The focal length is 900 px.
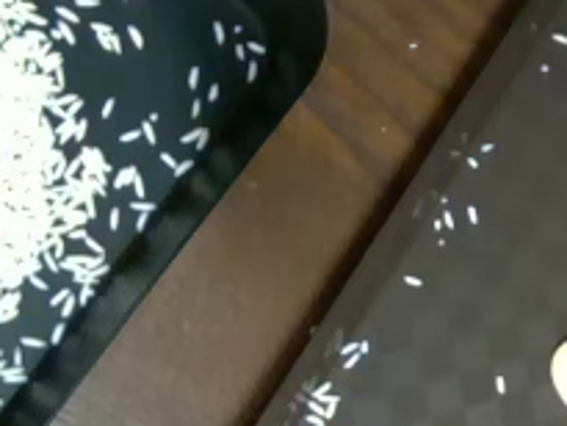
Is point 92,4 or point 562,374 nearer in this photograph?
point 92,4

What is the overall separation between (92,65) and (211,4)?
4.0cm

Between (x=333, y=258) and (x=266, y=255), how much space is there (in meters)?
0.021

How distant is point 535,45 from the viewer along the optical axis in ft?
0.989

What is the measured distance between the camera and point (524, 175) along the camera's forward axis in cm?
30.0

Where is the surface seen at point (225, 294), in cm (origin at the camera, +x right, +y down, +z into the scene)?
(-1.7, 2.6, 28.6)

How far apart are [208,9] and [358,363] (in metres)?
0.119

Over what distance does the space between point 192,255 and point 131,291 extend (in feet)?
0.070

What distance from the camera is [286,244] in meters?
0.289

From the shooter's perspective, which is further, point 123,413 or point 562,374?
point 562,374

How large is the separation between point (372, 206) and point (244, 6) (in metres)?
0.073

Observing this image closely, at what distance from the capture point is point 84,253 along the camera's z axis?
0.904ft

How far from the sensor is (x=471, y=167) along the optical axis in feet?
0.975

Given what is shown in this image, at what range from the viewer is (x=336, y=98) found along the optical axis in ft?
0.959

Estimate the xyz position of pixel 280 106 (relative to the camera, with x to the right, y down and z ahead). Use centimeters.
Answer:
(0.0, -3.2, 27.5)

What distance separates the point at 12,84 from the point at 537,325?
182mm

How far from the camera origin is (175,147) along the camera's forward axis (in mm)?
281

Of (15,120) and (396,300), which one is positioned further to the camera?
(396,300)

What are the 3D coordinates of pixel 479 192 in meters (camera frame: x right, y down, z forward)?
(0.066, -0.007, 0.297)

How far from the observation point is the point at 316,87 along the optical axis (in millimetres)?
291

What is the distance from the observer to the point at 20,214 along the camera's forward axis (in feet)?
0.892
